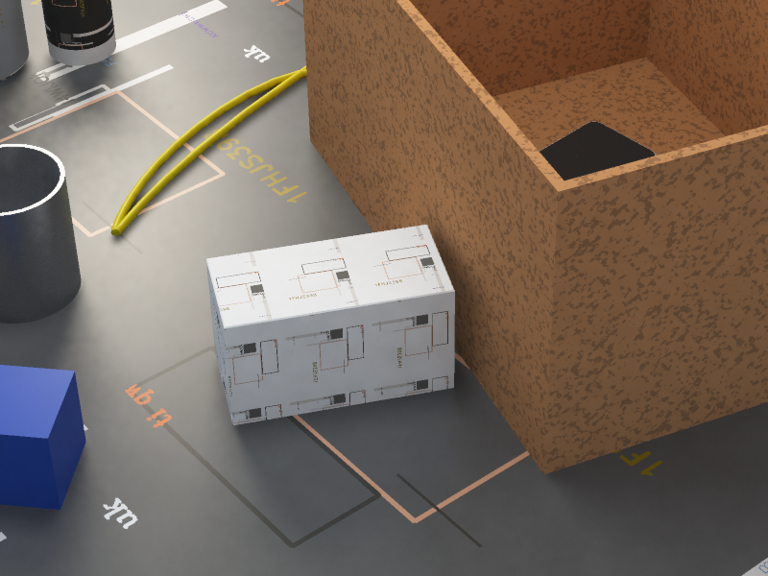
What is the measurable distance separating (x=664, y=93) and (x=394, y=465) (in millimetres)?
465

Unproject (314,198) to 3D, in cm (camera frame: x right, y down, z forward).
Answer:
(-5.2, -6.7, 142.2)

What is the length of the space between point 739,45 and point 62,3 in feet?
1.76

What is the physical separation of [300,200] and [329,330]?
24.0 cm

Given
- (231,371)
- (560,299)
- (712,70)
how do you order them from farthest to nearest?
(712,70)
(231,371)
(560,299)

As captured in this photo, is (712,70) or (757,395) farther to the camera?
(712,70)

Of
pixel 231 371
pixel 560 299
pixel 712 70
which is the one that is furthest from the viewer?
pixel 712 70

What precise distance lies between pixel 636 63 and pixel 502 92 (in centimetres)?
11.9

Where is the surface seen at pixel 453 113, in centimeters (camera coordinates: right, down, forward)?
(4.3, -10.7, 117.3)

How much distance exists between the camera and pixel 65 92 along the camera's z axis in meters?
1.54

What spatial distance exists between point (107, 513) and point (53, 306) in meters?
0.20

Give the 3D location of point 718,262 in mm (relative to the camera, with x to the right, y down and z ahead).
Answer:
(200, -15, 1142)

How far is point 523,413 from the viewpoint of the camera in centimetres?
119.9

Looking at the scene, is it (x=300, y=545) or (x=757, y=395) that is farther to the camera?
(x=757, y=395)

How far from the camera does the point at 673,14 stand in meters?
1.50

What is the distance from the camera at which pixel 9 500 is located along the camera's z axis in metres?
1.18

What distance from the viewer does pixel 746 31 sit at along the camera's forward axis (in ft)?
4.59

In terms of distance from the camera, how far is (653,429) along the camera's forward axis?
1.21 metres

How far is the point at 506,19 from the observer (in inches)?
58.16

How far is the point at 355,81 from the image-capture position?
4.382 ft

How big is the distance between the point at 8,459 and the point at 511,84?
1.827 ft

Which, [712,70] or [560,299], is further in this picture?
[712,70]

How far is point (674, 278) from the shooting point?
3.724ft
